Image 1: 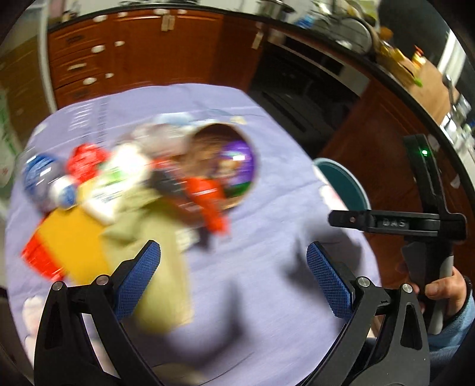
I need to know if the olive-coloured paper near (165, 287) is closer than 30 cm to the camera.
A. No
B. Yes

B.

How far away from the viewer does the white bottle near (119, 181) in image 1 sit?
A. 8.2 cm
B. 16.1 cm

B.

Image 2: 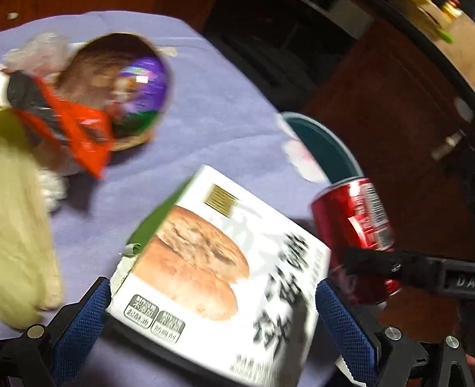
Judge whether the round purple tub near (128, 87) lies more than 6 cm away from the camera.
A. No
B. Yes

B.

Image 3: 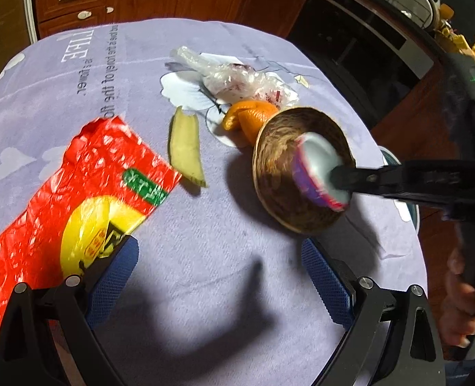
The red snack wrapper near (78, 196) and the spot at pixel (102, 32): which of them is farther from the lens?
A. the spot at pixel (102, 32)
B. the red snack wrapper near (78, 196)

A.

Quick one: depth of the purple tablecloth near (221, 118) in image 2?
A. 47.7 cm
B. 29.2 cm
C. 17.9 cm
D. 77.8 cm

B.

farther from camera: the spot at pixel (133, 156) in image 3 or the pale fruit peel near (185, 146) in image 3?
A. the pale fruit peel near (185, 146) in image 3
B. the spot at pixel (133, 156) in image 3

A.

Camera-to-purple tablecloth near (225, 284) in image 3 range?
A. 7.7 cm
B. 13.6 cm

B.

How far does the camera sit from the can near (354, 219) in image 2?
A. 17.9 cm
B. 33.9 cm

A.

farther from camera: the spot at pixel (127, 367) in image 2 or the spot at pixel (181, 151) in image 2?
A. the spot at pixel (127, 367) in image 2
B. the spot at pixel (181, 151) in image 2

B.

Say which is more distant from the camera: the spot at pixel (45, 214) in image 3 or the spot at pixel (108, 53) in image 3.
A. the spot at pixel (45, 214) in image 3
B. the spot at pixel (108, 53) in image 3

B.

